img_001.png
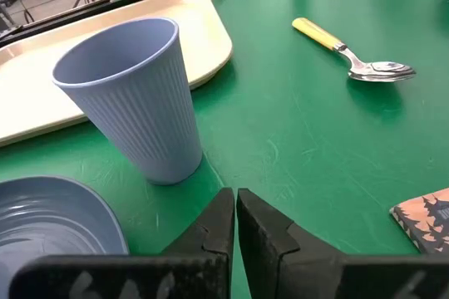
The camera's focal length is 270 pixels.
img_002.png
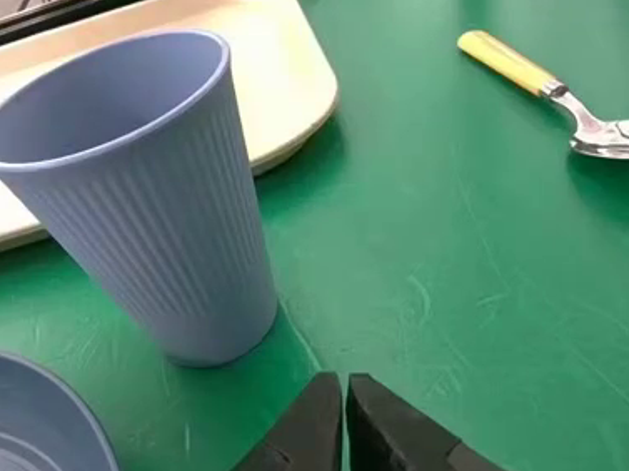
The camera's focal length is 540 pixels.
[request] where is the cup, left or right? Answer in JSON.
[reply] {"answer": "left"}
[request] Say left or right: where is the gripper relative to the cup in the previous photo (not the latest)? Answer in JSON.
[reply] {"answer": "right"}
